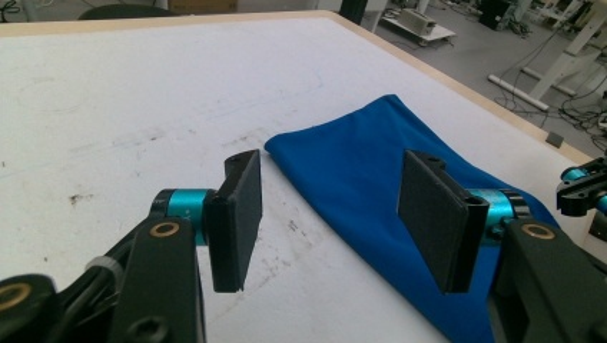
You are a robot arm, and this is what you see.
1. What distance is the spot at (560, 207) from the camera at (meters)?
Around 0.25m.
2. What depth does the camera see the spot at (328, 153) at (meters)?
0.29m or so.
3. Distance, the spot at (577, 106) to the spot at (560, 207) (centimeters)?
That's roughly 321cm.
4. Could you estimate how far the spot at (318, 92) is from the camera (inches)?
The camera is 15in from the spot at (318, 92).
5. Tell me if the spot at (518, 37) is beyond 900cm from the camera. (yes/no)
No
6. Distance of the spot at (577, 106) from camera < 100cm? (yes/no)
No
